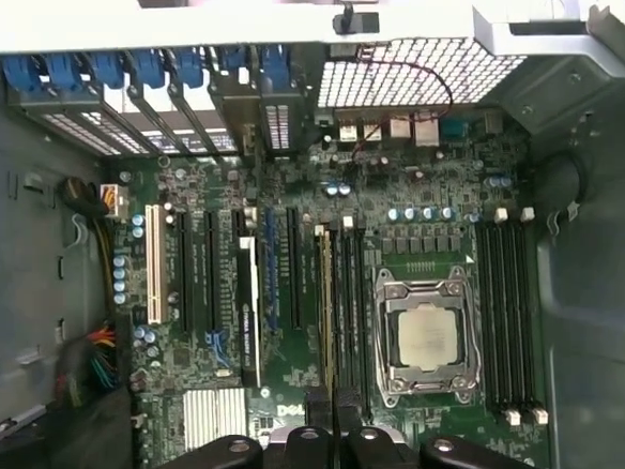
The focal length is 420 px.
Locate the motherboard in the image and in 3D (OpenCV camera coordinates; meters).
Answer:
[285, 184], at (-0.021, -0.038, 0.325)

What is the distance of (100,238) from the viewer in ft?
0.994

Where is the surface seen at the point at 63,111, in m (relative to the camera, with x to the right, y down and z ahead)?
(-0.131, -0.065, 0.221)

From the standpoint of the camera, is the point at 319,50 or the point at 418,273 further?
the point at 418,273

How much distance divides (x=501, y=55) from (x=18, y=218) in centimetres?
25.4

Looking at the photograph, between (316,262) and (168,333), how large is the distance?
12.2 centimetres

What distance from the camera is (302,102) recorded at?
0.228 meters

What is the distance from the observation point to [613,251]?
0.256 meters

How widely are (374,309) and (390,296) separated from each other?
0.016 m

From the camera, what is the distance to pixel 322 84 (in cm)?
25.3

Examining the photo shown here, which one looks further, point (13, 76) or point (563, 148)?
point (563, 148)

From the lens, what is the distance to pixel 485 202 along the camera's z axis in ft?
1.078

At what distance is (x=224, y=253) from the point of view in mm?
316

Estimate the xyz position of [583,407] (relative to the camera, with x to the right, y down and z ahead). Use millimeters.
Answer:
(183, 116, 282)

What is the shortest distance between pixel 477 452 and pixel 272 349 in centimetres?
22.4

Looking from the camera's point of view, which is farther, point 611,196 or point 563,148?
point 563,148

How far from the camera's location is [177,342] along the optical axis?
31.2cm

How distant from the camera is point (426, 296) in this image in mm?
317
